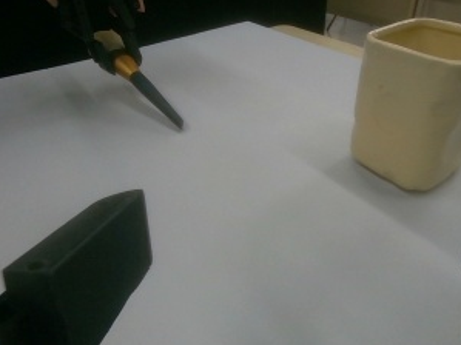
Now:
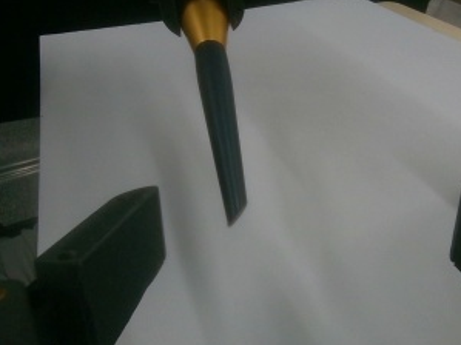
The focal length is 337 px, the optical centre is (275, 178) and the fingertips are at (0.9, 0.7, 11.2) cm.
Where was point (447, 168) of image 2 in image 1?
[324, 149]
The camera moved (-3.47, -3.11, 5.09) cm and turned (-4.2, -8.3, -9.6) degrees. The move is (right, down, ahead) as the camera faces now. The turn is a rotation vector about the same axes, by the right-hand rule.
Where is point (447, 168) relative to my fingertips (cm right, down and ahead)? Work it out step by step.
Same point in image 1: (324, 149)
Lens distortion: small
Corrected for the turn = (324, 149) rotated by (4.2, 8.3, 9.6) degrees = (382, 136)
Shift in x = 382 - 447 = -65 px
Pixels from centre = 382 - 275 = 107 px
Depth = (focal length * move right - pixels from centre * move ahead) / shift = (337 * (-3.47) - 107 * 5.09) / (-65) = (-1169.39 - 544.63) / (-65) = -1714.02 / (-65) = 26.4 cm
Right of the camera = (x - centre x) * depth / focal length = (447 - 275) * 26.4 / 337 = 13.5 cm
Down from the camera = (y - centre y) * depth / focal length = (168 - 178) * 26.4 / 337 = -0.8 cm
Offset = (right, down, depth) - fingertips = (13.5, -0.8, 26.4) - (0.9, 0.7, 11.2) = (12.6, -1.5, 15.2) cm
Would the fingertips close on that exact spot? no
